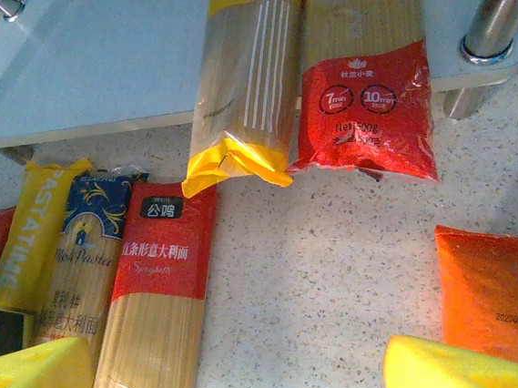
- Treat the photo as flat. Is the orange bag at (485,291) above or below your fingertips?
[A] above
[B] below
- [A]
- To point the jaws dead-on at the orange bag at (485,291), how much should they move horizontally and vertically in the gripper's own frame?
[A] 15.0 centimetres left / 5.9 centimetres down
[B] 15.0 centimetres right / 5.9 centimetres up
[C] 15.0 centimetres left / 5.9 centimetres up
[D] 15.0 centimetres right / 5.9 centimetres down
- [D]
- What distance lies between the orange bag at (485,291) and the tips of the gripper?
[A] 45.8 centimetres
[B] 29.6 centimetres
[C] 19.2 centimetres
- [C]
